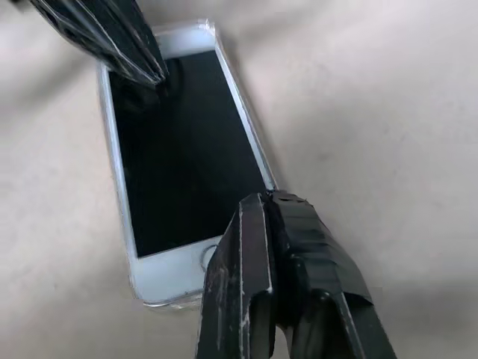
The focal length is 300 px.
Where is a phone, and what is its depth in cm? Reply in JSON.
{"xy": [187, 155], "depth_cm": 11.8}
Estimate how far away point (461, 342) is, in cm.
8.7
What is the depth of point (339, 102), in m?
0.124
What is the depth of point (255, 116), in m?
0.125
